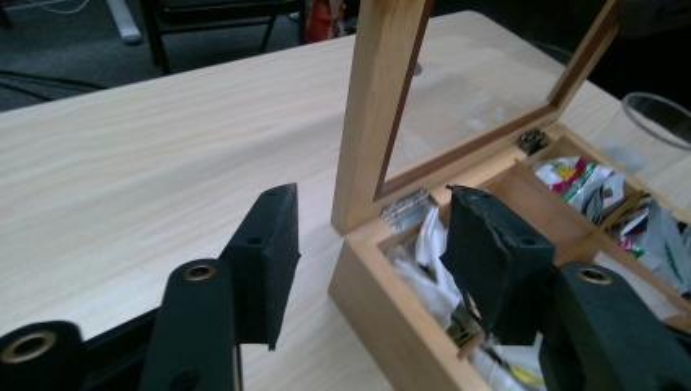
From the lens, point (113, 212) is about 26.1cm away.
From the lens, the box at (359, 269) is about 19.4cm away.
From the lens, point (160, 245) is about 25.1cm away.
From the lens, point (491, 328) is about 7.6cm away.
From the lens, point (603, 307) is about 5.7cm away.
